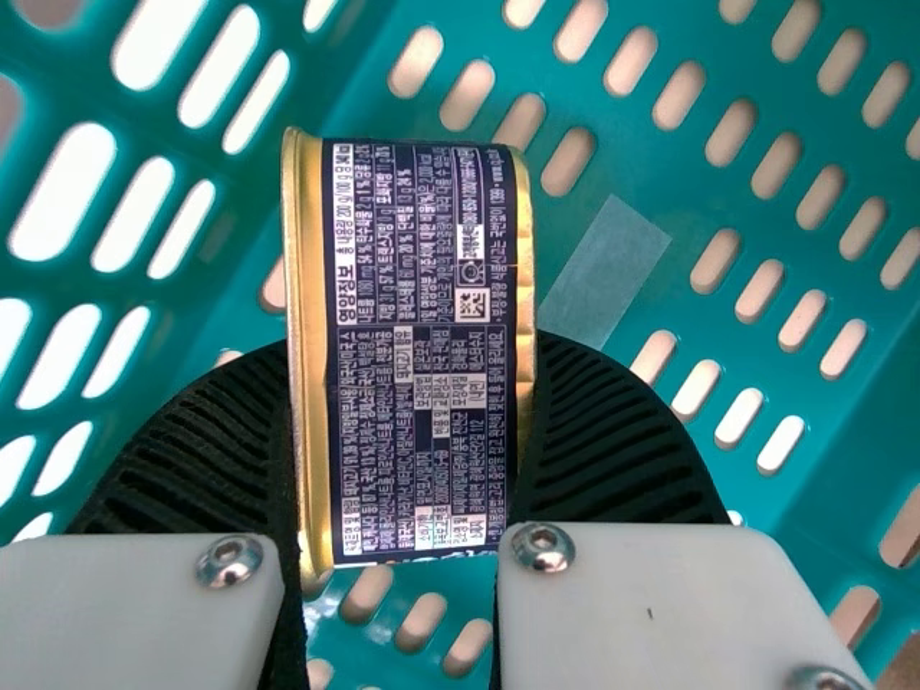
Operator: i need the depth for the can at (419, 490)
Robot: The distance between the lens and the can at (419, 490) is 0.109 m.
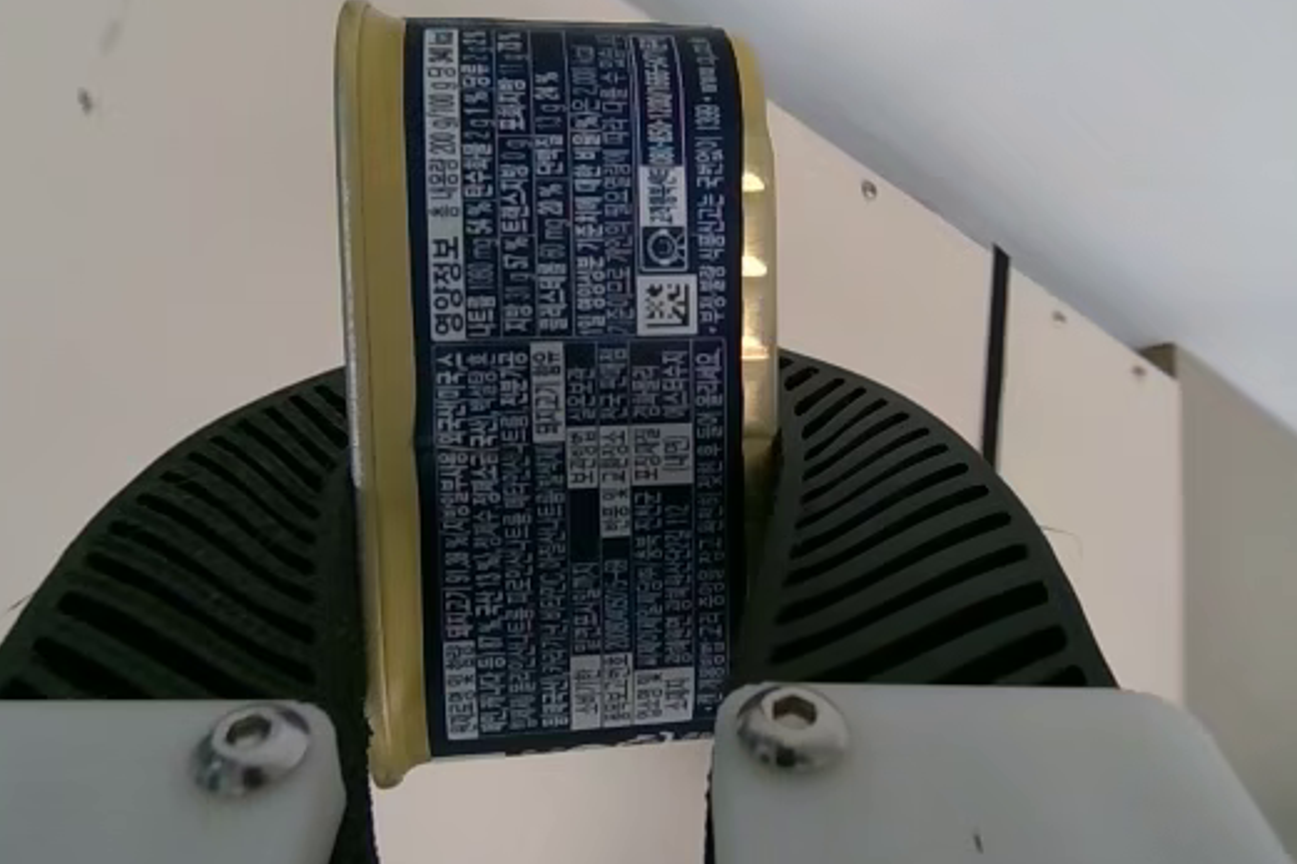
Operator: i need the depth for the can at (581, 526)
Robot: The distance between the lens and the can at (581, 526) is 0.106 m.
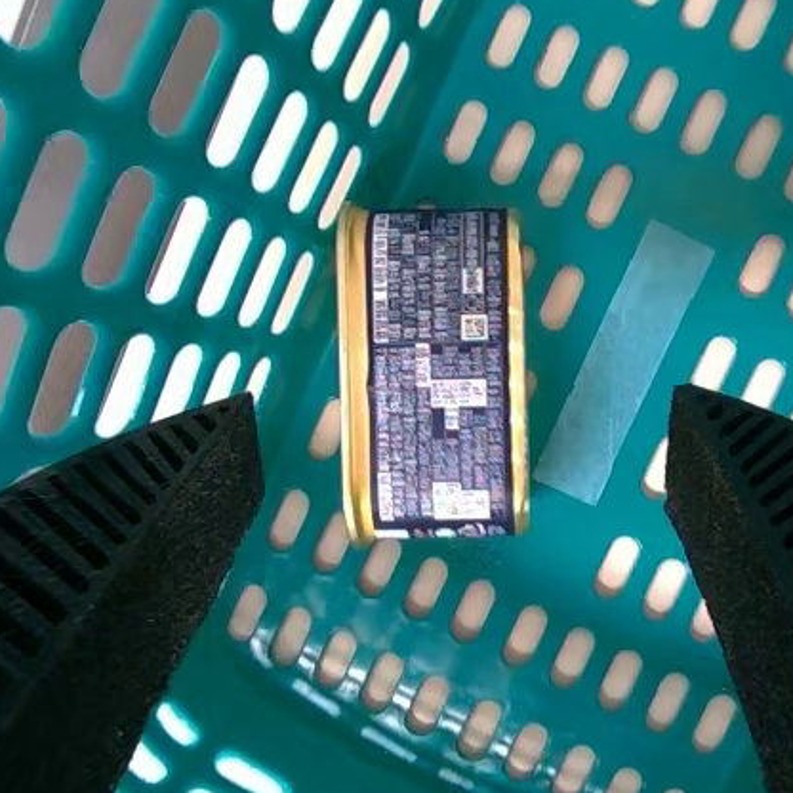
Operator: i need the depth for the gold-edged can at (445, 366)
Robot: The distance between the lens and the gold-edged can at (445, 366) is 0.204 m.
